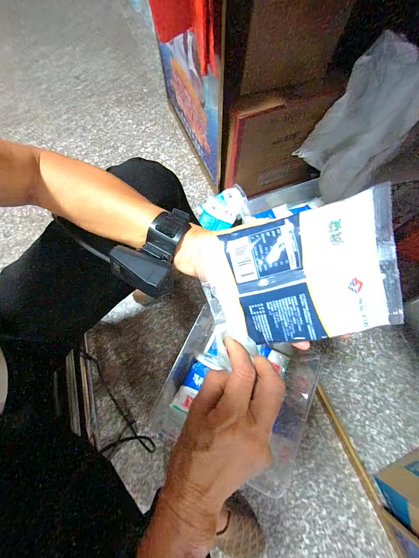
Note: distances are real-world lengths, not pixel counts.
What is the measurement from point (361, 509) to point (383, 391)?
27.3 cm

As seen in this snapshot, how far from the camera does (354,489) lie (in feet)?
1.74

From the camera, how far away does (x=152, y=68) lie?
1.02 m

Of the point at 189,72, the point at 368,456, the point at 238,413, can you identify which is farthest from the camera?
the point at 189,72

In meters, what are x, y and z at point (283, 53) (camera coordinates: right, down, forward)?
(0.163, -0.497, 0.492)

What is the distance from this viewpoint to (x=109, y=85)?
0.99 m

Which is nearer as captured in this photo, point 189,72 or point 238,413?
point 238,413

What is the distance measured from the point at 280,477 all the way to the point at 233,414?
0.54 m

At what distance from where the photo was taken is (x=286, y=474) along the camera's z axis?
539 millimetres

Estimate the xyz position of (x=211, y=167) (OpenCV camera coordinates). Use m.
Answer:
(0.006, -0.417, 0.841)

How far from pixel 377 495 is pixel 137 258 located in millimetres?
750

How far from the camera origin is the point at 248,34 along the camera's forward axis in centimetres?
46.1

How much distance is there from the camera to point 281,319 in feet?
0.65

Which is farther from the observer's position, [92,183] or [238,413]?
[92,183]

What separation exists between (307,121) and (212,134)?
0.27m

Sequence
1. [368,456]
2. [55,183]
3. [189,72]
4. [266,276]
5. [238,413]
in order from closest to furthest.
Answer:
[238,413] → [266,276] → [55,183] → [368,456] → [189,72]

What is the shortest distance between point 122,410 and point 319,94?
0.94 metres

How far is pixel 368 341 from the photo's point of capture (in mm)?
647

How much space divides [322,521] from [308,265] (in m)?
0.67

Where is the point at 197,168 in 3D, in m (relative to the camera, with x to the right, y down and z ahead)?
(-0.047, -0.420, 0.853)

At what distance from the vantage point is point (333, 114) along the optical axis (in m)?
0.57

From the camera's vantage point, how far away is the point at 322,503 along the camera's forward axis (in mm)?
522

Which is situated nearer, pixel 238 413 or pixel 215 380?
pixel 238 413
